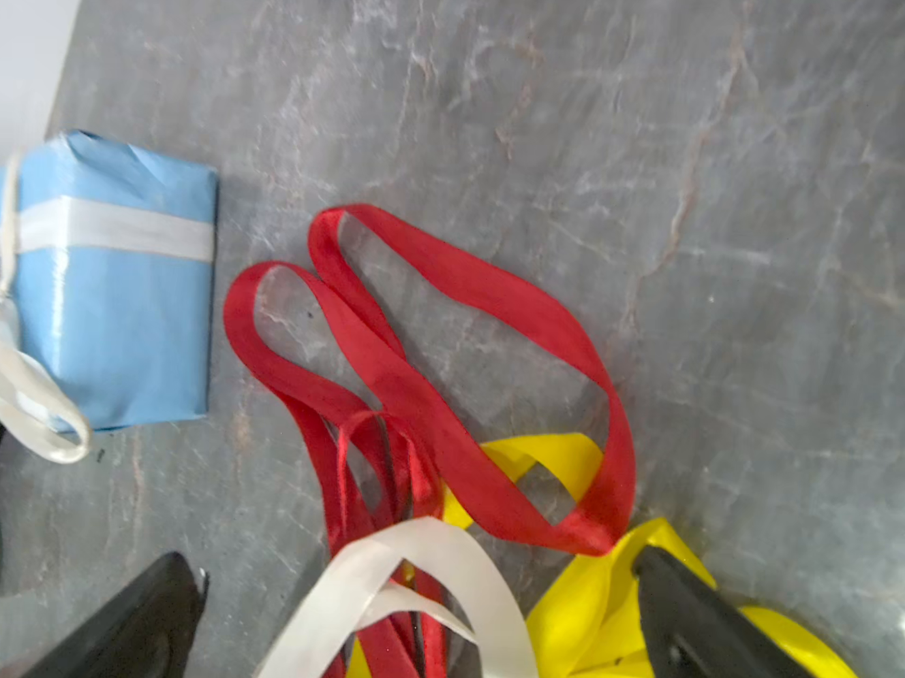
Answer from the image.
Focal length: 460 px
[INFO] the white ribbon seen at column 352, row 595 L/R of the jaws: left
[INFO] the yellow ribbon seen at column 584, row 624 approach depth from the gripper tips: 2 cm
[INFO] L/R of the yellow ribbon seen at column 584, row 624 w.r.t. gripper: right
